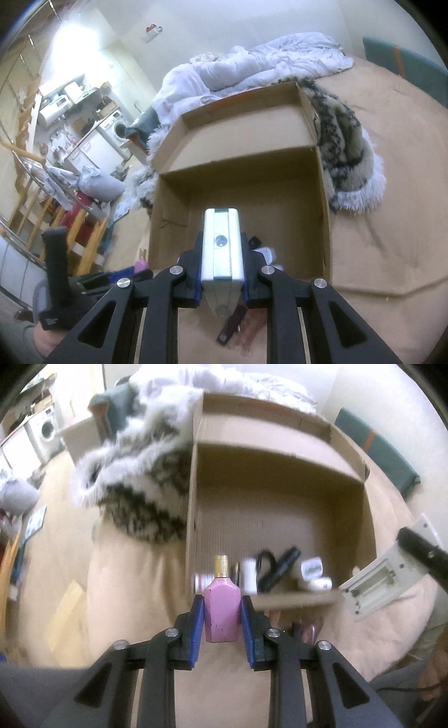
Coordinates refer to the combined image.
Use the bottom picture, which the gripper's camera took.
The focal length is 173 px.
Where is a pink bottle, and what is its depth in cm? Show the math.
Position in the image: (222, 610)
Opposite edges: (204, 599), (241, 597)
Size in the image = sqrt((241 - 204)^2 + (599 - 597)^2) = 37 px
Real size: about 2.4 cm
Depth = focal length * real size / size in the image = 173 * 2.4 / 37 = 11.2 cm
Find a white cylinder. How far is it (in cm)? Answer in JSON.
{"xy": [249, 576], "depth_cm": 25.0}
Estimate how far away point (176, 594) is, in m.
0.243
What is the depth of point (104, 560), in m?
0.257
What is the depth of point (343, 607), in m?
0.264
